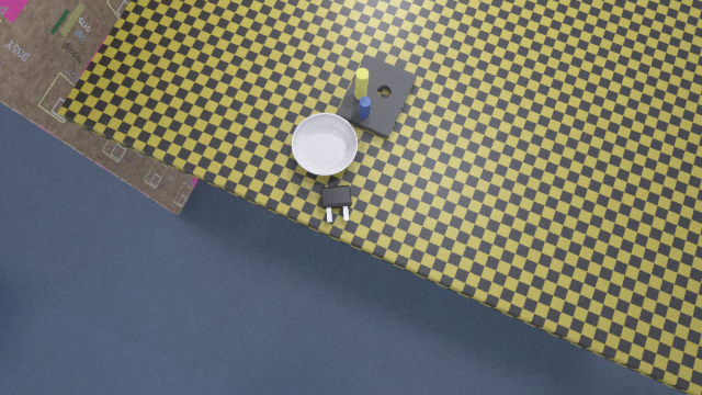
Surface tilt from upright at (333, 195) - 90°
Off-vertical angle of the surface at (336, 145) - 90°
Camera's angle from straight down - 15°
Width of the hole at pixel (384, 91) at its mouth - 2 cm
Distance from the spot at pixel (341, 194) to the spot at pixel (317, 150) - 7 cm
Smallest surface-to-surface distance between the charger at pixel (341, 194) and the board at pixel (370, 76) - 9 cm
